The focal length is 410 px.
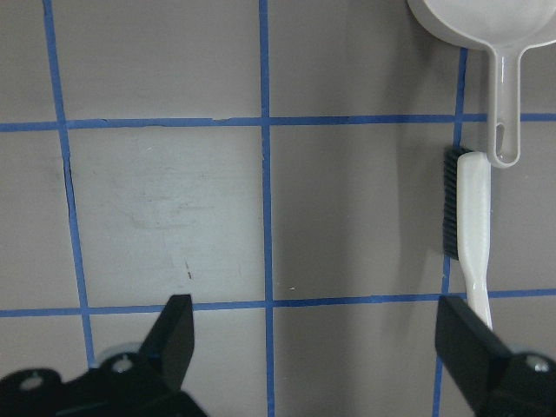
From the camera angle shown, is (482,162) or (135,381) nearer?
(135,381)

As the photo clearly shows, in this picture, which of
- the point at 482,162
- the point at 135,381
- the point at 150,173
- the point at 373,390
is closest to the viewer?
the point at 135,381

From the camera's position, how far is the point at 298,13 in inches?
18.47

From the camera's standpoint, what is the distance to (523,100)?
0.507 m

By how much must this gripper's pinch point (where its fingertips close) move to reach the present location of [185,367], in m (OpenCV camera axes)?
(-0.045, 0.015, -0.023)

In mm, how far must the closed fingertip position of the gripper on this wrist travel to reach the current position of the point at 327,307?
400

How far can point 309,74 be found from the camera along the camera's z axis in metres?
0.484

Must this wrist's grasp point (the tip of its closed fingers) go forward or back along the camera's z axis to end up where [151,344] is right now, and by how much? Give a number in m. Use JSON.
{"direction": "back", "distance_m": 0.049}

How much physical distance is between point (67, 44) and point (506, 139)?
0.497 meters

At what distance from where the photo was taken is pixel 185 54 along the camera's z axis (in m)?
0.470

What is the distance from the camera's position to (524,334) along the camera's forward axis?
22.53 inches

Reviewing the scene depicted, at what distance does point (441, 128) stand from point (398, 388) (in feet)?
1.200

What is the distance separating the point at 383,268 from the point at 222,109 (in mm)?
290

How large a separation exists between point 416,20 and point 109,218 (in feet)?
1.450

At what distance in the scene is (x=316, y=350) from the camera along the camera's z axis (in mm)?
557

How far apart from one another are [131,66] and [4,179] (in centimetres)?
20.6

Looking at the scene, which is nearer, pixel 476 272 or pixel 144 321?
pixel 476 272

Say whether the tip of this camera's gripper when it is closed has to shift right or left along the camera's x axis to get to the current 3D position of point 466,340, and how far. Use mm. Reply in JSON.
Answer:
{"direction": "right", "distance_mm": 42}

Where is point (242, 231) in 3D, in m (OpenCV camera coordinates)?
(-0.054, 0.031, 0.517)

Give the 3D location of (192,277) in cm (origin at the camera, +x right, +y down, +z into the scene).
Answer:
(-12.0, 9.1, 52.5)

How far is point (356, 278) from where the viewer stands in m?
0.539

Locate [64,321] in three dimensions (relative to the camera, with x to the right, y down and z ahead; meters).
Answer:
(-0.287, 0.148, 0.527)

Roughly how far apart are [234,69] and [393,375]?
18.22 inches

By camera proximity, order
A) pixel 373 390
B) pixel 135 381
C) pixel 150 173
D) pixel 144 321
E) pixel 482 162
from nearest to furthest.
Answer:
1. pixel 135 381
2. pixel 482 162
3. pixel 150 173
4. pixel 144 321
5. pixel 373 390

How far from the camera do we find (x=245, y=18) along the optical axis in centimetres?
46.7

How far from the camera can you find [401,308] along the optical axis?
0.552 meters

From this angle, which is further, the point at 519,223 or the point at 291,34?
the point at 519,223
